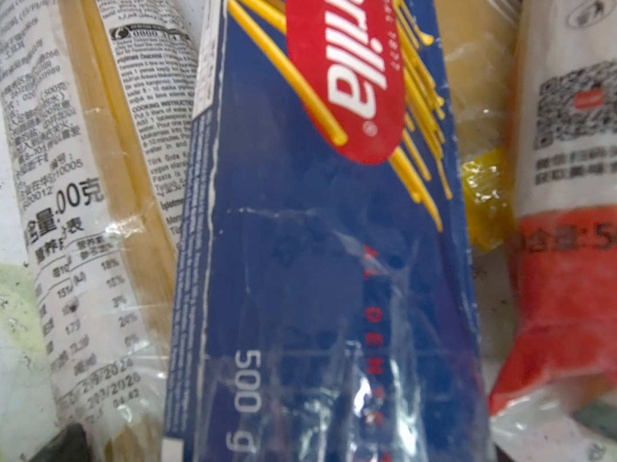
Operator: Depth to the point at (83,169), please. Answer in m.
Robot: 0.112
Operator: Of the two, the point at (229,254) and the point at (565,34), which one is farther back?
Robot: point at (565,34)
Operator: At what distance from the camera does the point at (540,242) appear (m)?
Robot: 0.095
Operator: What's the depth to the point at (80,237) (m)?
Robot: 0.106
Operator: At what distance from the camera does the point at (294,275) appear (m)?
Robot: 0.072
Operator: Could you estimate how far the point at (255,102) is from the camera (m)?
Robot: 0.086
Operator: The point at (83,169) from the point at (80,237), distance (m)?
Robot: 0.020
